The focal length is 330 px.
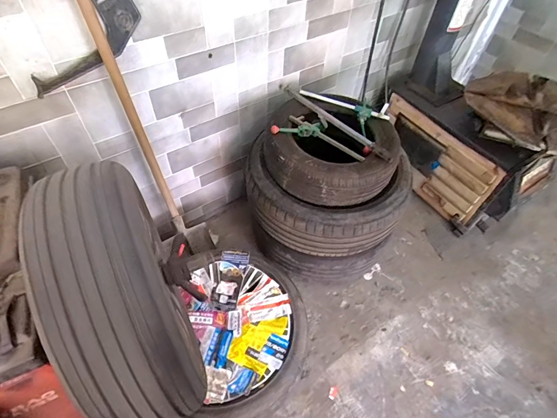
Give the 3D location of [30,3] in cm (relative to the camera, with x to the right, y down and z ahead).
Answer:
(-63.4, -52.6, 85.5)

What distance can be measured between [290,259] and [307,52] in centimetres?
94.8

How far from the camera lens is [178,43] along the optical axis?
3.753 feet

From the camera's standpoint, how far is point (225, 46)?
4.181ft

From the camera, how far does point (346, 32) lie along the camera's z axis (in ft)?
5.257

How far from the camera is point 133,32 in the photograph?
1028mm

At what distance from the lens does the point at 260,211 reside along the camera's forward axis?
4.597 ft

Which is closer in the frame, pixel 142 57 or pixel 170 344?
pixel 170 344

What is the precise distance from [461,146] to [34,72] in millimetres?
1690

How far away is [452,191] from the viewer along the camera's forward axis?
173.5cm

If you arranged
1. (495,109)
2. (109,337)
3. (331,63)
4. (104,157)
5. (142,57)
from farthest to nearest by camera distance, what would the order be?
(331,63), (495,109), (104,157), (142,57), (109,337)

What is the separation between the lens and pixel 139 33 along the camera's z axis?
104.8 centimetres

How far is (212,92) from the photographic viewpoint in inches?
53.12

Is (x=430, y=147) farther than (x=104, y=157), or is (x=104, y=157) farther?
(x=430, y=147)

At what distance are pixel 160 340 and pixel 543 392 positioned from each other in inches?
59.86

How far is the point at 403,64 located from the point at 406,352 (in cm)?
161.2

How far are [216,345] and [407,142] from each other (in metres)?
1.447

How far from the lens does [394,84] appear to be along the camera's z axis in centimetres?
214.4

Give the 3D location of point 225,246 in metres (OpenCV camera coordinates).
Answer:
(-0.288, 0.202, 1.818)

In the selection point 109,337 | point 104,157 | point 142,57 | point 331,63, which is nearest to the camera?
point 109,337

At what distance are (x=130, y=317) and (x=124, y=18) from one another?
879mm

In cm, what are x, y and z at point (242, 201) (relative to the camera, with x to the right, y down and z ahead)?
(-19.7, -4.0, 184.0)
